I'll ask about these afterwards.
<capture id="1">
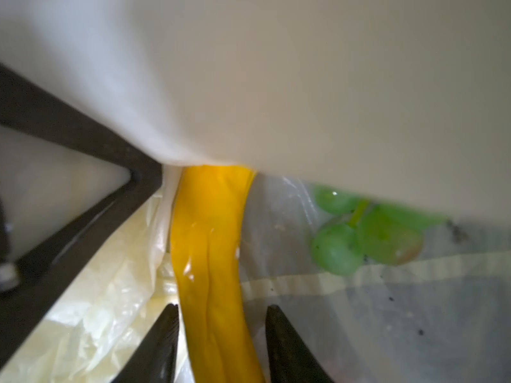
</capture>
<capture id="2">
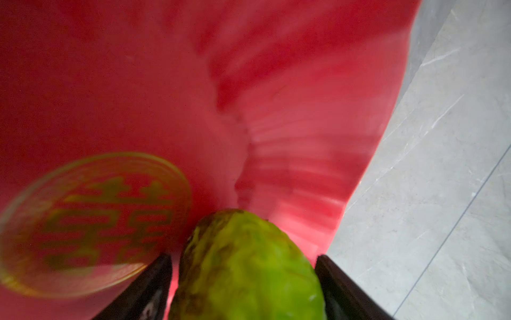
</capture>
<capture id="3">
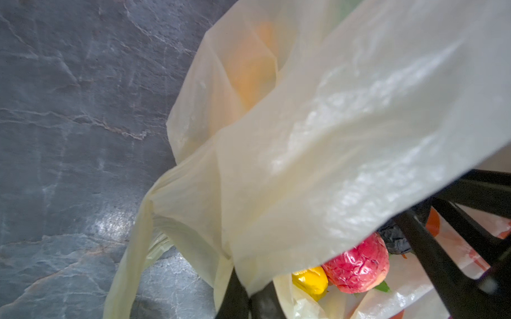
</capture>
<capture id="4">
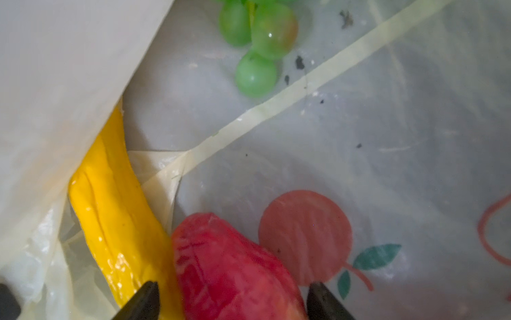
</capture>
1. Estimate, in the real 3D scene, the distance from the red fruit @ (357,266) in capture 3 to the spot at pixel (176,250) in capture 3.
12 cm
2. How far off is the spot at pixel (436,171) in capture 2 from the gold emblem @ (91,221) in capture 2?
Approximately 57 cm.
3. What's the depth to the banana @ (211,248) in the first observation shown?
10 cm.
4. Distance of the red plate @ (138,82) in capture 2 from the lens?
About 6 cm.
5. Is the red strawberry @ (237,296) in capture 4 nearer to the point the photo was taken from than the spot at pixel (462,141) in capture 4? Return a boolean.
true
